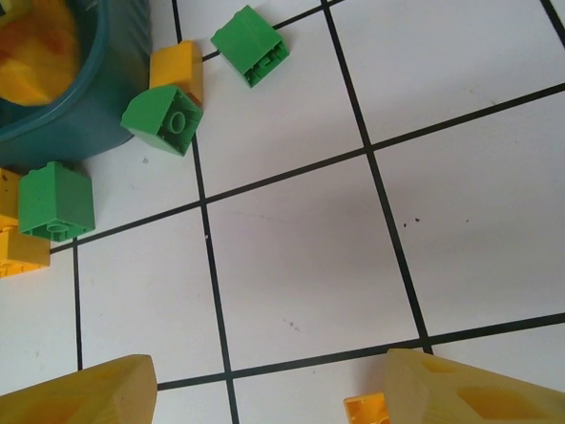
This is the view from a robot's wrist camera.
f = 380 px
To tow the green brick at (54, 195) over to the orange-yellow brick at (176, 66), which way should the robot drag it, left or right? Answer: right
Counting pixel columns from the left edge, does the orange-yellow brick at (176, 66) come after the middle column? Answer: no
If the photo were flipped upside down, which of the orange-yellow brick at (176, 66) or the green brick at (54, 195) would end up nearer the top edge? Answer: the green brick
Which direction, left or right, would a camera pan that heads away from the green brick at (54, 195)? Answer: right
